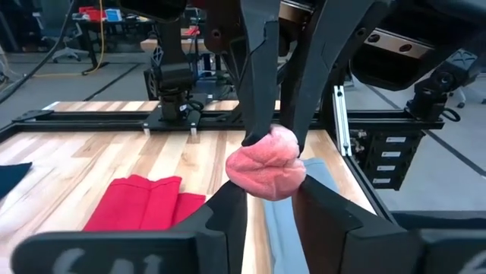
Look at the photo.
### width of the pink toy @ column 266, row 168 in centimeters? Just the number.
2.5

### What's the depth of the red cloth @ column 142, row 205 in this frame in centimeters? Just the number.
36.1

